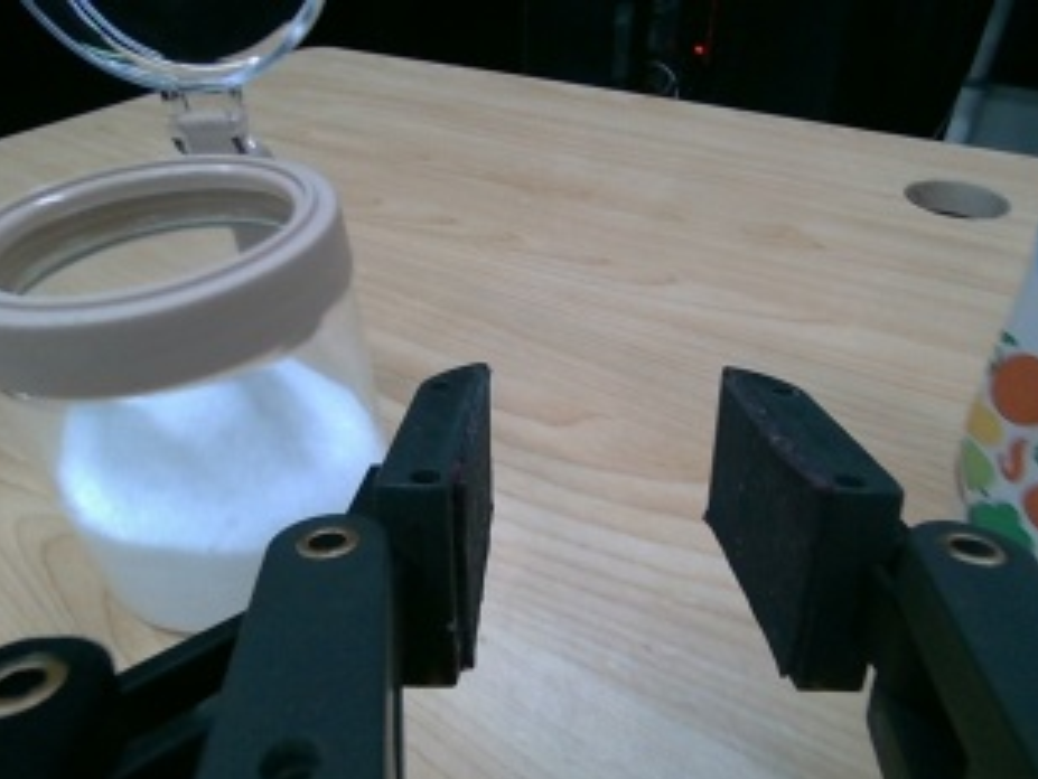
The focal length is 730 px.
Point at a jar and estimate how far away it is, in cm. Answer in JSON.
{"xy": [179, 374], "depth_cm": 13.0}
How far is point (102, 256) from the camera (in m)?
0.173
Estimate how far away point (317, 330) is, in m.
0.149
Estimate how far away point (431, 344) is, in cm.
27.7
